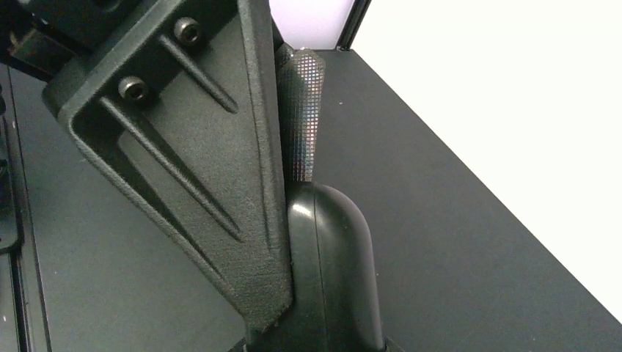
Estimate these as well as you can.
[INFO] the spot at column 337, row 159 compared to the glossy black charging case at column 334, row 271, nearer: the glossy black charging case at column 334, row 271
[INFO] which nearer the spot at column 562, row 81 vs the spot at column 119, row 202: the spot at column 119, row 202
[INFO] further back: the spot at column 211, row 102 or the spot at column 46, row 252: the spot at column 46, row 252
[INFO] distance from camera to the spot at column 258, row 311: 8.4 cm
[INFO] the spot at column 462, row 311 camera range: 43.1 cm
